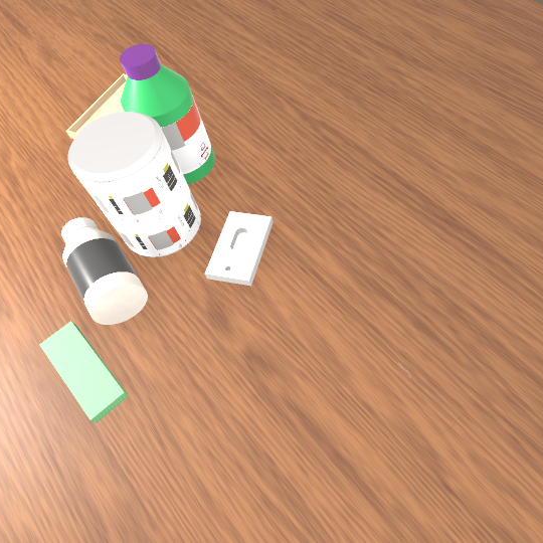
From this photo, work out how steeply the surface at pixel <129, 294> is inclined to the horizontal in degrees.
90
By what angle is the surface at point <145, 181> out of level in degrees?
90
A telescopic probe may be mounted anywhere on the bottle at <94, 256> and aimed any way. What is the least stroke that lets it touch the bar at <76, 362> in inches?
0.7
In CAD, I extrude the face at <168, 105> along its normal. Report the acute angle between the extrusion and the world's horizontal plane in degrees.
35
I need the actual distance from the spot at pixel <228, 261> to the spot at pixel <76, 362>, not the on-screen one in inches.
5.7
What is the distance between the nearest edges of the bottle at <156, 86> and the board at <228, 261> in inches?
2.5
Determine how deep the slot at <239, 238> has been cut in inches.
0.3
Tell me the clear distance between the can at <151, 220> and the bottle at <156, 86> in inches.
0.6
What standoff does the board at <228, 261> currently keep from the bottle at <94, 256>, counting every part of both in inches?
2.0
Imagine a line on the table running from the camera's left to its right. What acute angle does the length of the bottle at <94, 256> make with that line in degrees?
58
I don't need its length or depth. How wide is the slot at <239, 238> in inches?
0.5
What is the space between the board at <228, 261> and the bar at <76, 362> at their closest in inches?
4.2
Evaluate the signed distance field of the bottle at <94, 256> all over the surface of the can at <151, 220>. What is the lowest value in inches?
0.2
